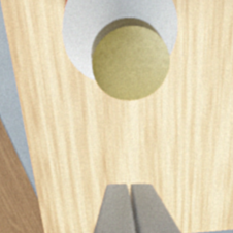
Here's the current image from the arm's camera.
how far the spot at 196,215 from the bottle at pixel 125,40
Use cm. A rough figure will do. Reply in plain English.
Taking depth into account, the spot at 196,215 and the bottle at pixel 125,40 are 28 cm apart.
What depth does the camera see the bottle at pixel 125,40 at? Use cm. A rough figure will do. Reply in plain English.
The bottle at pixel 125,40 lies at roughly 16 cm from the camera.
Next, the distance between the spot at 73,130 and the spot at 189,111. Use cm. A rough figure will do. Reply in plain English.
Going straight from the spot at 73,130 to the spot at 189,111 covers 10 cm.
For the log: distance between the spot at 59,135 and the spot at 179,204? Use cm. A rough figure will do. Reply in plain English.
Measured in 3D, the distance from the spot at 59,135 to the spot at 179,204 is 13 cm.
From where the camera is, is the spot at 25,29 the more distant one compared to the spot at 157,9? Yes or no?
Yes.
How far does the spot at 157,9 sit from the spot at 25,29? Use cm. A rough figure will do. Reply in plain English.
Measured in 3D, the distance from the spot at 25,29 to the spot at 157,9 is 15 cm.
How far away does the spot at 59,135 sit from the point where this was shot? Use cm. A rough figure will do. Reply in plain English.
Measured from the camera, the spot at 59,135 is 35 cm away.
